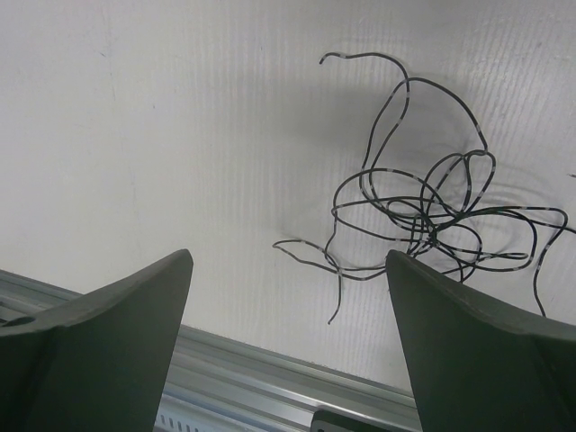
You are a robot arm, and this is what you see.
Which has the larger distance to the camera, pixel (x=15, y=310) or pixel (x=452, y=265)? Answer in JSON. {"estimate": "pixel (x=15, y=310)"}
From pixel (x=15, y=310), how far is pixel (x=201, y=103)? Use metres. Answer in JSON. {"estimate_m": 0.365}
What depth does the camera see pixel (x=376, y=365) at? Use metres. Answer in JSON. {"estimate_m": 0.267}
